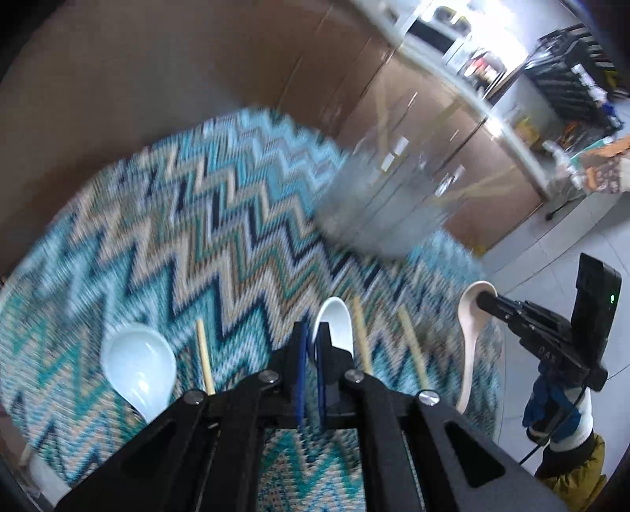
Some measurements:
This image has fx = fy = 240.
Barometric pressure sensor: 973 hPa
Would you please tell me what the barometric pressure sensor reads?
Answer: The barometric pressure sensor reads 973 hPa.
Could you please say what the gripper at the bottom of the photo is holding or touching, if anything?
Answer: Apparently a white spoon.
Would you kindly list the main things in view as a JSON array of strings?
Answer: ["zigzag-patterned cloth", "white spoons", "wooden spoon", "wooden sticks", "translucent container", "black gripper", "second black gripper device", "gloved hand", "cabinets", "tiled floor"]
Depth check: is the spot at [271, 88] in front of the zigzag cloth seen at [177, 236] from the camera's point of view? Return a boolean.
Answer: false
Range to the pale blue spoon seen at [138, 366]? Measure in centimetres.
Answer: 11.1 cm
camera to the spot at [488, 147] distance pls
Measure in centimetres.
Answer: 68.7 cm
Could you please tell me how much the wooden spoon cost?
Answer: Can't tell from the photo.
